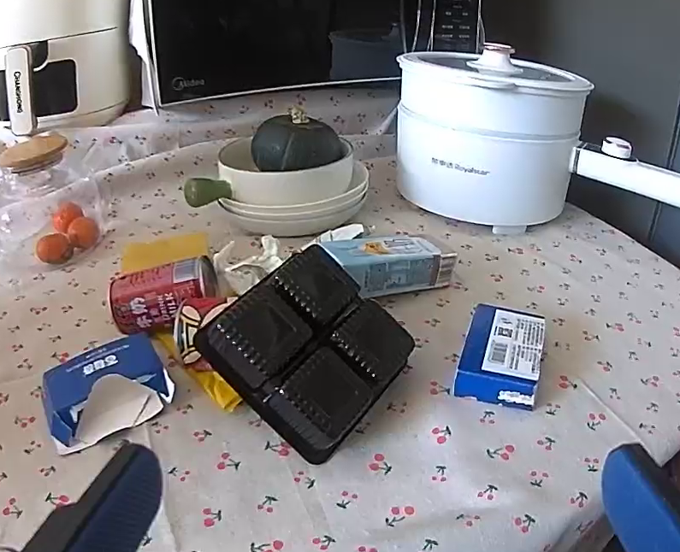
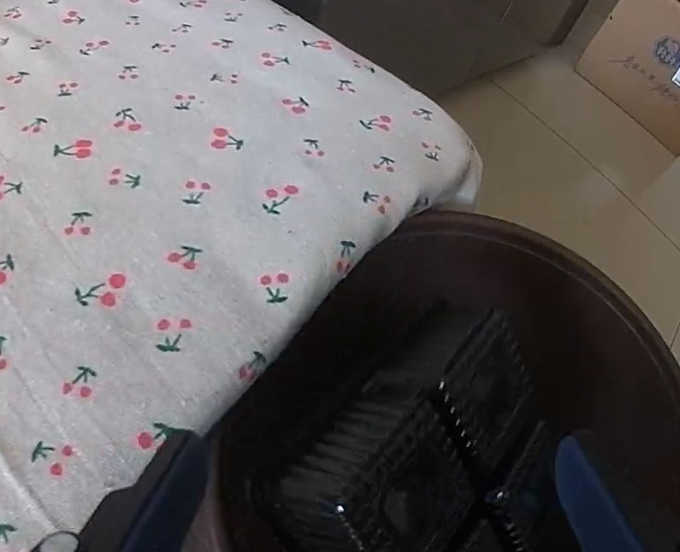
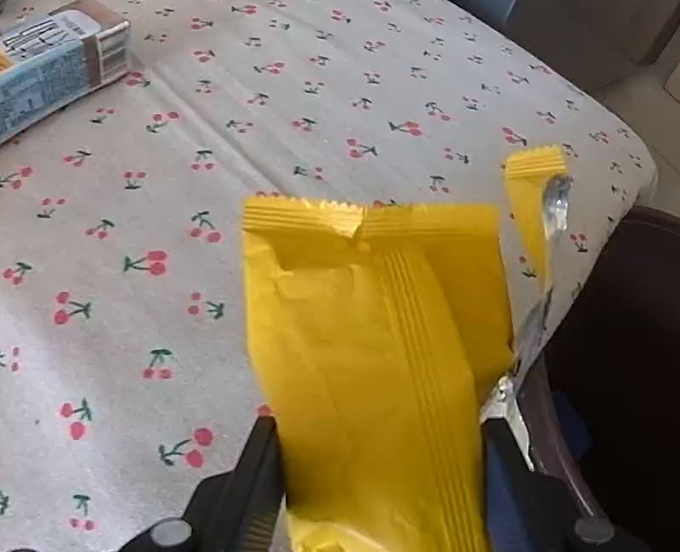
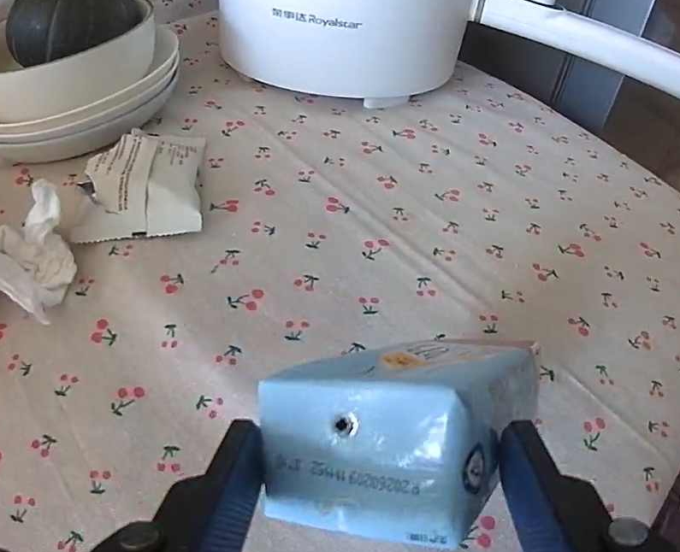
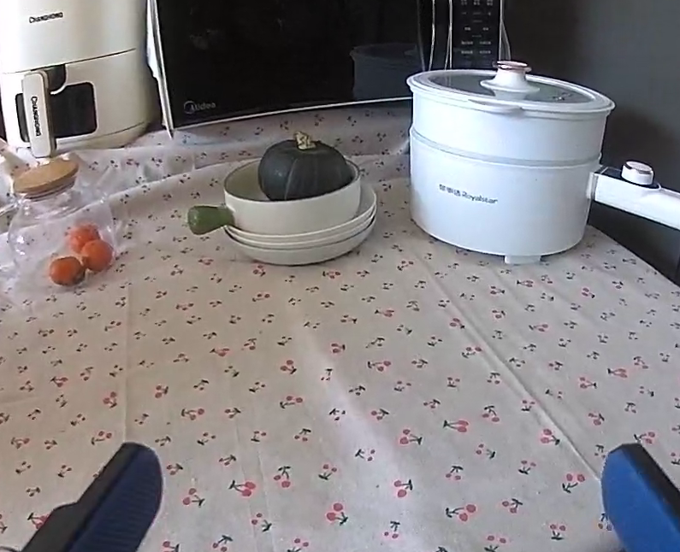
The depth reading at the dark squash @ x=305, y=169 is 54.1 cm.
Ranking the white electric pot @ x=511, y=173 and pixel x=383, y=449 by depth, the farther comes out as the white electric pot @ x=511, y=173.
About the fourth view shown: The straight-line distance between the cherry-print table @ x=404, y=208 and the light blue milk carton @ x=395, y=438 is 23.8 cm.
